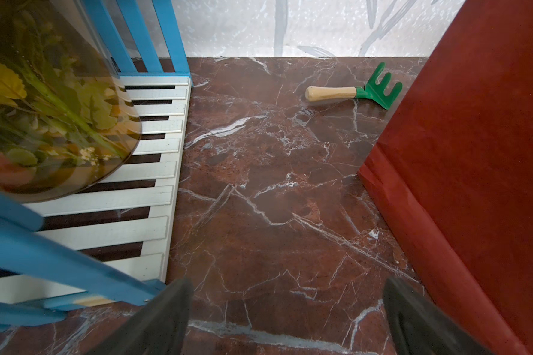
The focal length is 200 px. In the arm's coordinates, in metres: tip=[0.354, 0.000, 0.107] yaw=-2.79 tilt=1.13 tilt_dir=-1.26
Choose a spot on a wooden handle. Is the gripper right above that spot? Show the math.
Wooden handle: at (317, 93)
Spot straight below the gripper: (276, 311)
Offset right in the image ≈ 0.054 m
Offset up in the image ≈ 0.269 m
Image right, in the arm's axes = (cos(yaw), sin(yaw)) = (cos(-2.79), sin(-2.79)) = (-0.939, -0.344)
Image up, in the arm's axes = (-sin(yaw), cos(yaw)) = (0.344, -0.939)
Move = offset right · image right + offset up · image up = 0.054 · (-0.939, -0.344) + 0.269 · (0.344, -0.939) = (0.042, -0.271) m
Goal = tip + move = (0.354, 0.000) + (0.042, -0.271) = (0.396, -0.271) m
Length of the move = √(0.042² + (-0.271)²) = 0.274 m
Lined up (within 0.02 m)? 0.274 ≥ 0.02, so no
